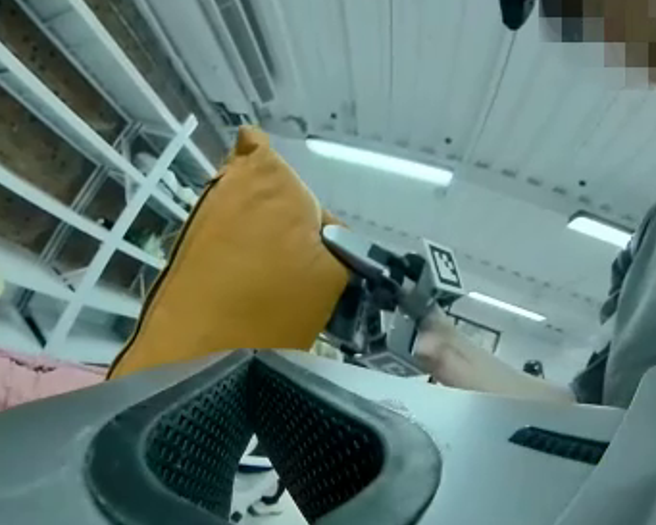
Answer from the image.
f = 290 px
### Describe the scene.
A mustard-yellow cushion is held up by a hand-held gripper in a room with a pale ceiling and bright strip lights. White shelving stands on the left, and a person's arm reaches in from the right. Dark, textured gripper fingers fill the bottom of the view.

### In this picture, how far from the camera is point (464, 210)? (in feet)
~10.8 ft

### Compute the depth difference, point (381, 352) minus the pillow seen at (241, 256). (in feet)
~0.3 ft

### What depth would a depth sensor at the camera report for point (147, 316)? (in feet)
~0.6 ft

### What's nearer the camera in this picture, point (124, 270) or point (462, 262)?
point (124, 270)

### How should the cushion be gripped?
Pinch a corner or edge of the soft fabric firmly, and support it so it doesn't swing or slip.

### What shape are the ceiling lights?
Long, thin strips

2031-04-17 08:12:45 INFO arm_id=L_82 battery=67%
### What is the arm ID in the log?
The arm ID is L_82.

